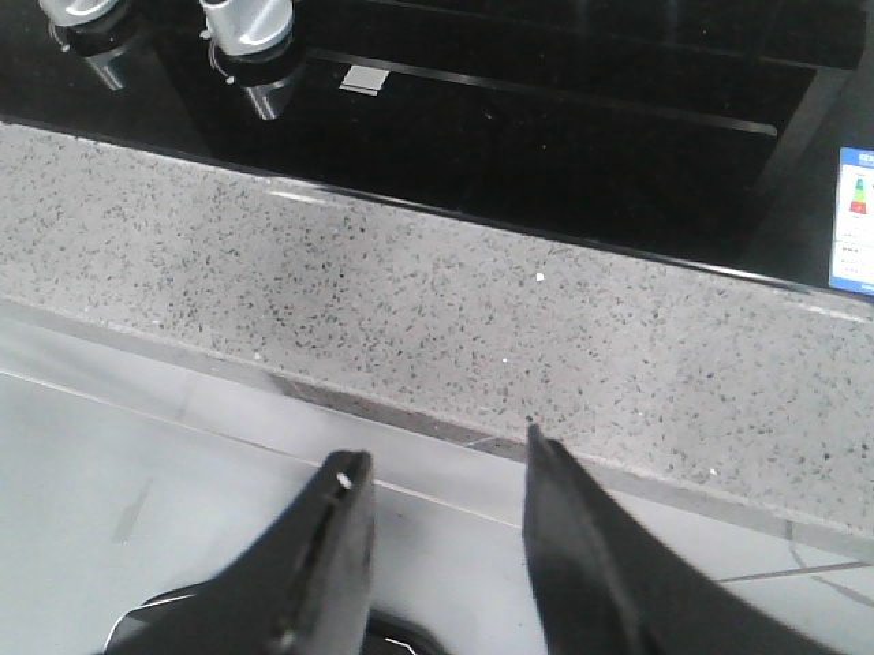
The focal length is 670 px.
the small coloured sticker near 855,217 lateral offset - Right 0.16 m
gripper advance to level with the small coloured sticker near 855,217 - 0.17 m
